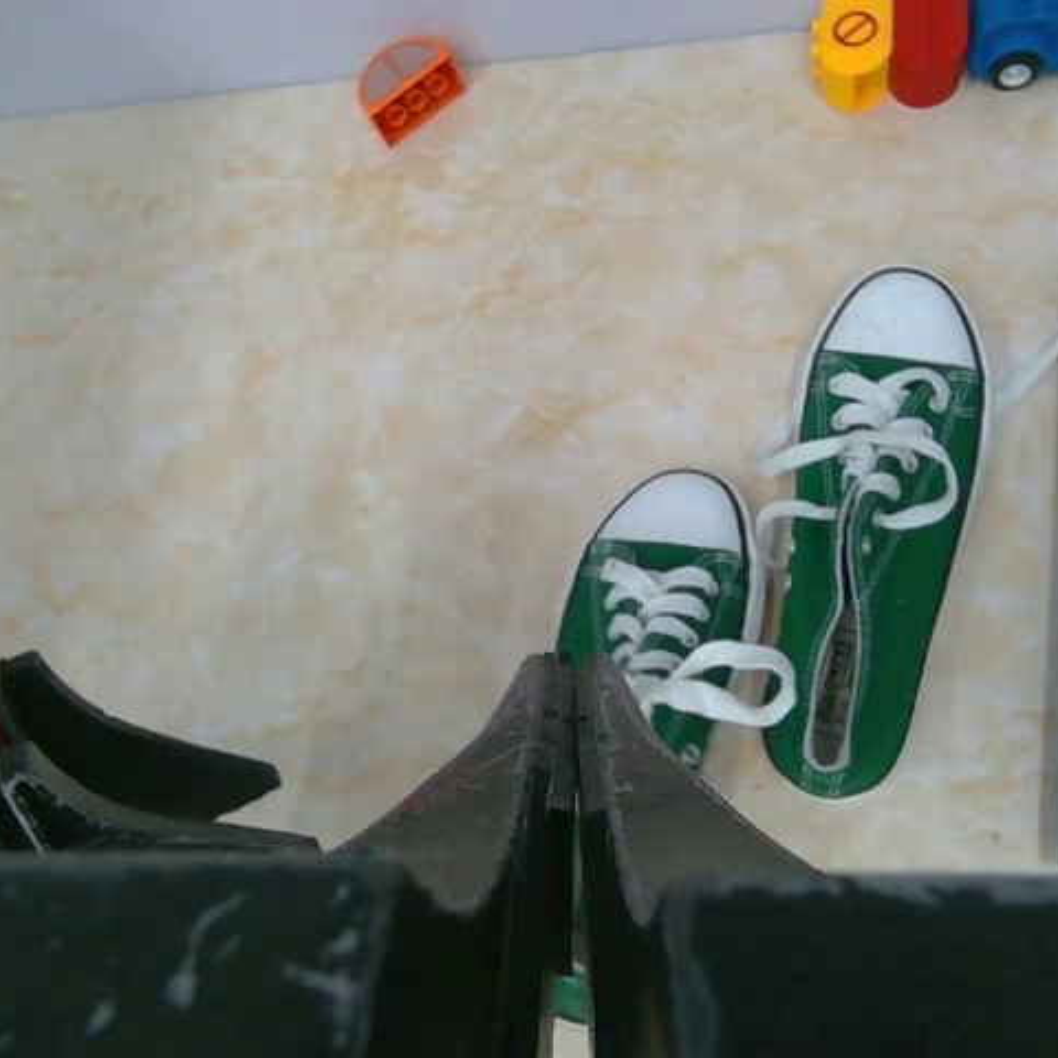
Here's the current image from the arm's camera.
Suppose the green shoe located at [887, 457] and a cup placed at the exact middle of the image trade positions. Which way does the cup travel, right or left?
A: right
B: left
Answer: A: right
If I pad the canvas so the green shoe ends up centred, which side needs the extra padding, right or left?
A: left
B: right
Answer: B: right
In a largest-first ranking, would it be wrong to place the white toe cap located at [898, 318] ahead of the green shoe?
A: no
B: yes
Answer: B: yes
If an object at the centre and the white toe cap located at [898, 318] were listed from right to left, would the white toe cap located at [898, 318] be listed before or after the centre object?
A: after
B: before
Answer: B: before
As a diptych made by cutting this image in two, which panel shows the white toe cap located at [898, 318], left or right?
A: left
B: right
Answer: B: right
